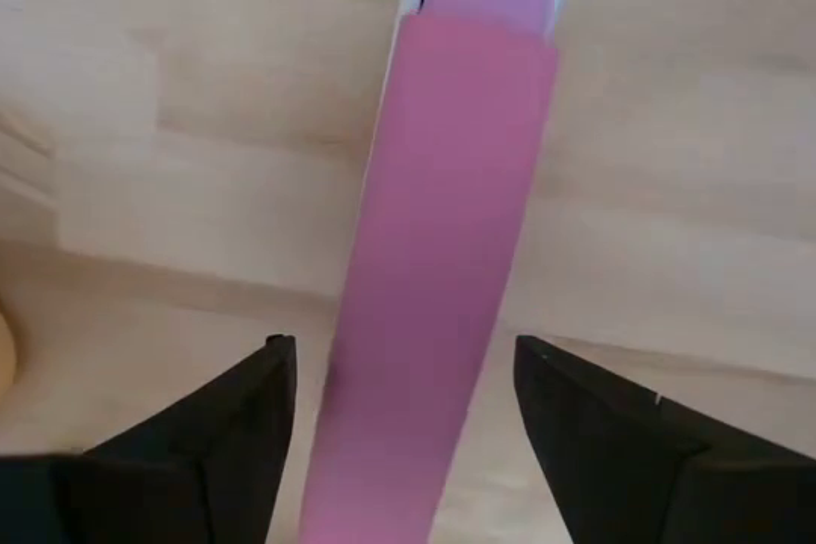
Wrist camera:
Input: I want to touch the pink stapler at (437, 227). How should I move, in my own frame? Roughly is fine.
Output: 0 centimeters to the right / 3 centimeters up / 0 centimeters back
